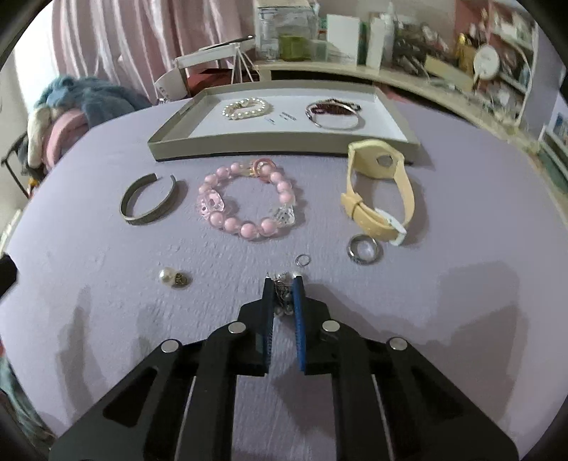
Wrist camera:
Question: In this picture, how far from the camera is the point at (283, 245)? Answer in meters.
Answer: 0.150 m.

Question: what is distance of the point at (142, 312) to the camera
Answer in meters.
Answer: 0.122 m.

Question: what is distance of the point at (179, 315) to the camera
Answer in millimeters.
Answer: 122 mm.

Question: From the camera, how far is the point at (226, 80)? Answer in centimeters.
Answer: 63.6 cm.

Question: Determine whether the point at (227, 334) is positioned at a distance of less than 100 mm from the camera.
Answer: Yep.

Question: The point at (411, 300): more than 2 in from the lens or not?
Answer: Yep.

